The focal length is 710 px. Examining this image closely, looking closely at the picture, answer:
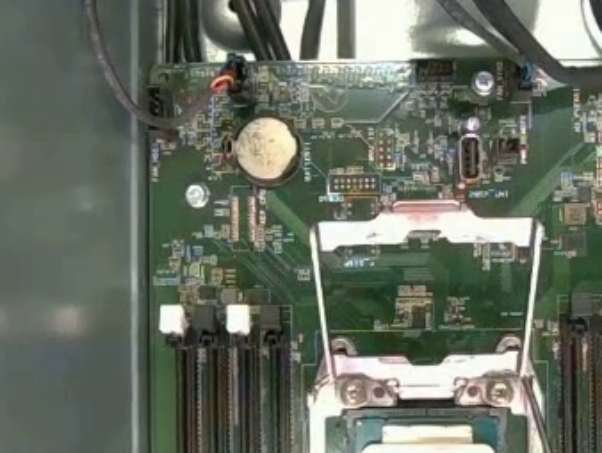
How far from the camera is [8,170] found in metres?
0.17

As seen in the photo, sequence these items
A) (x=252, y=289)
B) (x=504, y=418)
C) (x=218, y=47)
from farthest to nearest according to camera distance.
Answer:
(x=218, y=47) → (x=252, y=289) → (x=504, y=418)

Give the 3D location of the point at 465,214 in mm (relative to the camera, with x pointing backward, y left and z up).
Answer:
(-226, -54, 4)

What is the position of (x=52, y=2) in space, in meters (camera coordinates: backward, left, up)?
(-0.191, 0.062, 0.056)

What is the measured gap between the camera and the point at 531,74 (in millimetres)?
226

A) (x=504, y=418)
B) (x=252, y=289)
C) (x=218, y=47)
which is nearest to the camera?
(x=504, y=418)

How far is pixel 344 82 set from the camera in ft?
0.78

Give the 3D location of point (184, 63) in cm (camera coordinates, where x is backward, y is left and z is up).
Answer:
(-24.6, 3.8, 5.4)

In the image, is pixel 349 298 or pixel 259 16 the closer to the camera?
pixel 349 298

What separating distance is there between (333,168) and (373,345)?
59mm

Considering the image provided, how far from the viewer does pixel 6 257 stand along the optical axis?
16.6cm

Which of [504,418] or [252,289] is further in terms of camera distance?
[252,289]

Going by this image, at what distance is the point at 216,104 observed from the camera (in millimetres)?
242

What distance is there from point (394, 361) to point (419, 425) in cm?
2.2

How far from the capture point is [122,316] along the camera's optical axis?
226 mm

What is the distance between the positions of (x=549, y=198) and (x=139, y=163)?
0.440 feet

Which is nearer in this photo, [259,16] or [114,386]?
[114,386]

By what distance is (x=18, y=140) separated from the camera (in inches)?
6.80

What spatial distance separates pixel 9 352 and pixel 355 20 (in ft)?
0.52

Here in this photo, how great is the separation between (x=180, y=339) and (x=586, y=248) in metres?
0.13

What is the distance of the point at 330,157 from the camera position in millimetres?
235

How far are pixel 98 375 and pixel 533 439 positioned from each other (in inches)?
5.28

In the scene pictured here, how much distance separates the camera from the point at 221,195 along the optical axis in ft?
0.79
